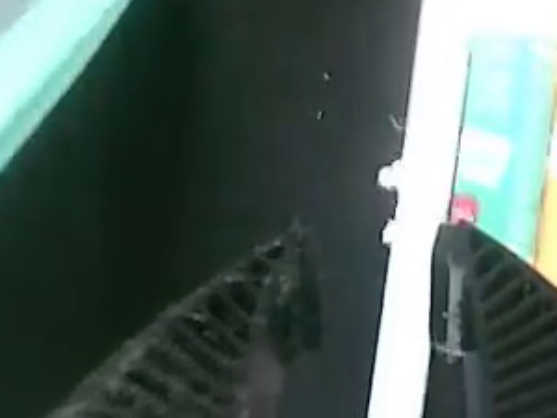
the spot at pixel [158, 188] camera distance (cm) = 19.8
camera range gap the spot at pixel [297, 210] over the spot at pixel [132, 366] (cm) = 9.0
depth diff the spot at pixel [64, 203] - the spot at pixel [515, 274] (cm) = 8.2
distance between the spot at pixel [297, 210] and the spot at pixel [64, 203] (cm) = 5.2
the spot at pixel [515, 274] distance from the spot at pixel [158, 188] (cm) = 10.2
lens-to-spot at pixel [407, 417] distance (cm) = 19.7
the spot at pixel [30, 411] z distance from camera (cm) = 20.2
